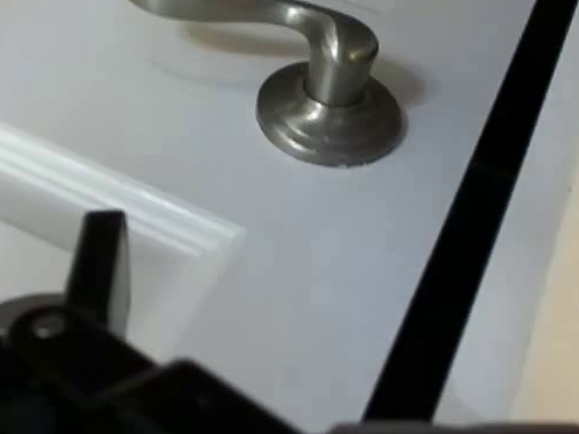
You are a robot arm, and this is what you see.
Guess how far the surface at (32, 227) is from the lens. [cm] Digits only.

33.5

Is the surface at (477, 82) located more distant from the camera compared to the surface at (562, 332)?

yep

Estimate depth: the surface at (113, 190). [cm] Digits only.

34.9

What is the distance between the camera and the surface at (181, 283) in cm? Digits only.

32.6

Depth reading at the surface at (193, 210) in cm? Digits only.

34.6

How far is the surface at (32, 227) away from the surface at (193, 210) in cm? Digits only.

6.6

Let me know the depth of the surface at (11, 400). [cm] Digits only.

10.9

